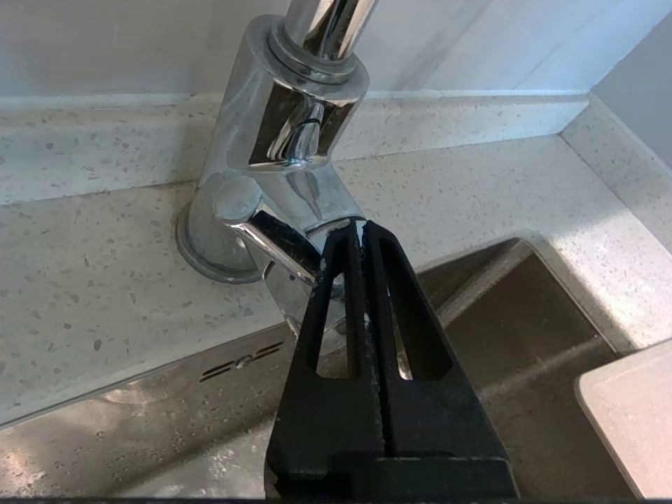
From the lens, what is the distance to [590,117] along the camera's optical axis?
56.3 cm

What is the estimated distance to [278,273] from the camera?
0.548 feet

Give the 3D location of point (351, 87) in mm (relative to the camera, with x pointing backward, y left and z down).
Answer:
(-215, -7, -77)

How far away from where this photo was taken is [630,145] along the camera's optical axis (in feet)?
1.772

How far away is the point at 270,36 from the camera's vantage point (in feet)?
0.663

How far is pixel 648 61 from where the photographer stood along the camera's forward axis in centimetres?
51.6

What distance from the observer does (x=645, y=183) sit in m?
0.535

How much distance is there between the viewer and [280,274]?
16.7 cm

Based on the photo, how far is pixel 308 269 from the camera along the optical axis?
0.513 ft

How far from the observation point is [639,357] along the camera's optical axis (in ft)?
1.310
